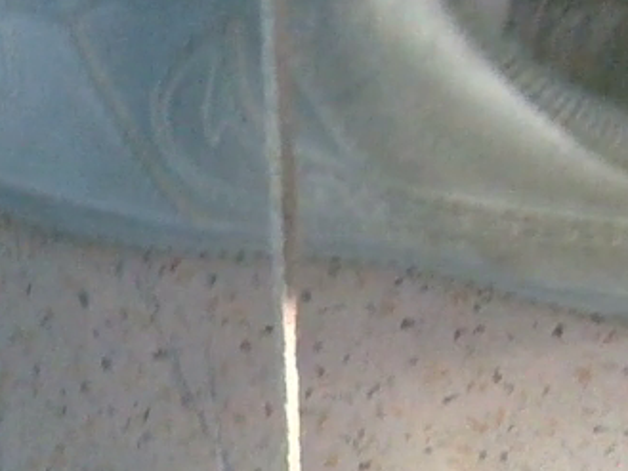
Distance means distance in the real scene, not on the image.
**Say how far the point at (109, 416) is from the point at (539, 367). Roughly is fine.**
The distance separating the point at (109, 416) and the point at (539, 367) is roughly 0.11 meters.

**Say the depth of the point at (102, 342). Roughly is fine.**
The camera is separated from the point at (102, 342) by 0.20 meters.

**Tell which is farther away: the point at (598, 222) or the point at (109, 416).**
From the camera's viewpoint, the farther of the point at (598, 222) and the point at (109, 416) is the point at (109, 416).

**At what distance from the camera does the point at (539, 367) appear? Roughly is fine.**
In this image, the depth of the point at (539, 367) is roughly 0.18 meters.

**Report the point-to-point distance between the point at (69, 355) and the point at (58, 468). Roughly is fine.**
The segment joining the point at (69, 355) and the point at (58, 468) has a length of 0.03 meters.

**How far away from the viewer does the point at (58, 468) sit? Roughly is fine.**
The point at (58, 468) sits 0.19 meters from the camera.

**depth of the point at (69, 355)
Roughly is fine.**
From the viewpoint of this photo, the point at (69, 355) is 0.20 meters away.

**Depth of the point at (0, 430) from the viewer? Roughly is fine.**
The range from the camera to the point at (0, 430) is 0.20 meters.

